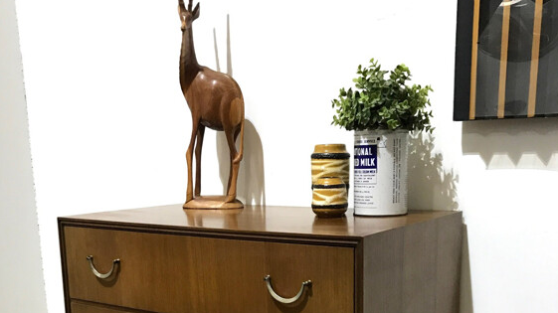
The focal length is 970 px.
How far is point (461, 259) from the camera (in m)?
2.25
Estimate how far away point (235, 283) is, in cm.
200.6
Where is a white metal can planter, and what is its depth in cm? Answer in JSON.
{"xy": [380, 173], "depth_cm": 208.1}
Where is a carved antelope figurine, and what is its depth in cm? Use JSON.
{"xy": [207, 102], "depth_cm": 234.1}
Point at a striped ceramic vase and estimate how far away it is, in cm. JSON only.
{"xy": [330, 180], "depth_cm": 209.4}
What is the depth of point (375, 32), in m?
2.23
